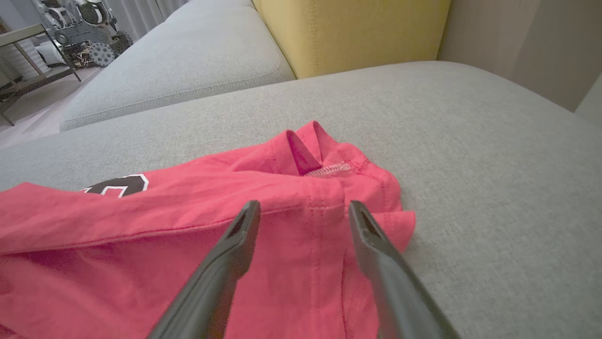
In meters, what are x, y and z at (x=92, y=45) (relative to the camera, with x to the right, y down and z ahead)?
(-1.924, -1.313, 2.037)

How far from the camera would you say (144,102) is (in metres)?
0.491

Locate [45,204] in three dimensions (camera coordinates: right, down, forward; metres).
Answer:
(-0.160, 0.010, 0.138)

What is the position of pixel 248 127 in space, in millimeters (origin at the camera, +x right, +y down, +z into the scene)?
(-59, -67, 257)

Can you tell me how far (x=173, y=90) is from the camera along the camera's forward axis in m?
0.498

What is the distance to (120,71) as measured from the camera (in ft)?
1.851

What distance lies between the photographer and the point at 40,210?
0.135 m

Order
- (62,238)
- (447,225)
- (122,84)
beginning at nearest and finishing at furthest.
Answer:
(62,238) < (447,225) < (122,84)

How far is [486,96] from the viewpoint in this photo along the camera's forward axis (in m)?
0.271

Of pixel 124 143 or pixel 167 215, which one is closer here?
pixel 167 215

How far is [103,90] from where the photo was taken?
516 millimetres

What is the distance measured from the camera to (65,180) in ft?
0.743

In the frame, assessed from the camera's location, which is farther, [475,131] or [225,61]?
[225,61]

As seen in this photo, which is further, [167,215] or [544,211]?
[544,211]

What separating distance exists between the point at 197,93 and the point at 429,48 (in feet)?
1.662

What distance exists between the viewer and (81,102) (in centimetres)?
50.3

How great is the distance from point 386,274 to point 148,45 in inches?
37.72

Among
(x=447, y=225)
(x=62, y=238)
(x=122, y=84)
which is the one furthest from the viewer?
(x=122, y=84)

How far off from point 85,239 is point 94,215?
0.045ft

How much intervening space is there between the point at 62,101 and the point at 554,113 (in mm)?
2469

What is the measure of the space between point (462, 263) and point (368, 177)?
80 mm

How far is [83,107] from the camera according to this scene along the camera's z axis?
0.494 meters

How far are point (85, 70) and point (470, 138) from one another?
3096 mm
